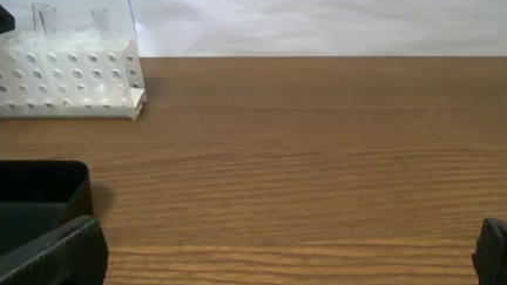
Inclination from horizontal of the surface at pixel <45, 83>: 90 degrees
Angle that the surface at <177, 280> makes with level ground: 0 degrees
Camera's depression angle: 36 degrees
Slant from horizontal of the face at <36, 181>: 84 degrees
